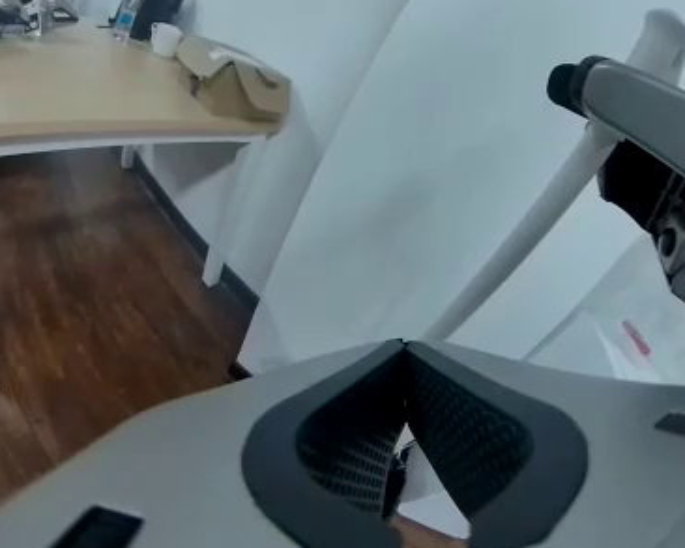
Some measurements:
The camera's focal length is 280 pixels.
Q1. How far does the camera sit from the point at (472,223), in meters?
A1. 0.425 meters from the camera.

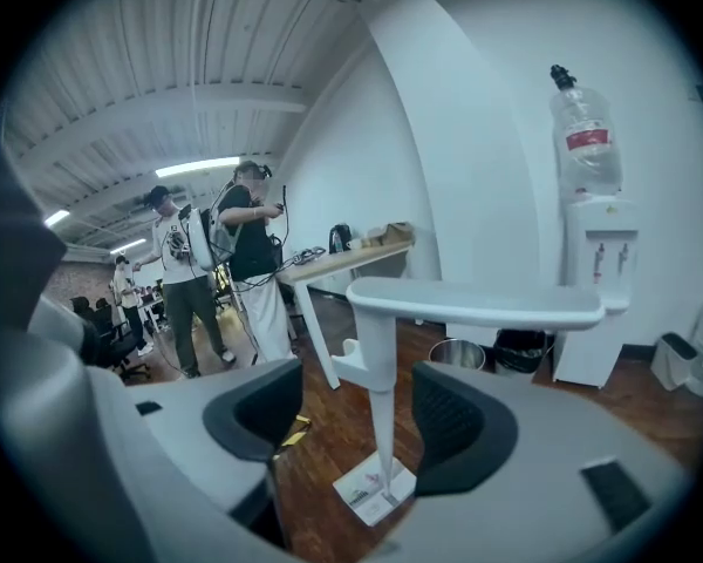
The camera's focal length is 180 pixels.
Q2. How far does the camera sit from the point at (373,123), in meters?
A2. 1.218 meters from the camera.

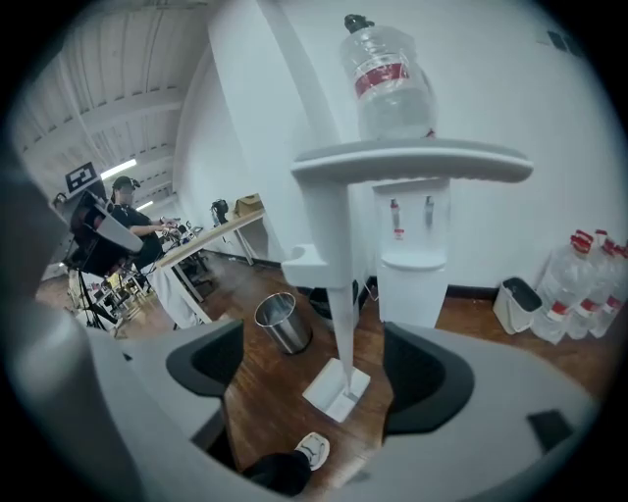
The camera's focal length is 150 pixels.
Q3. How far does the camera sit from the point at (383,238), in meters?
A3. 0.546 meters from the camera.

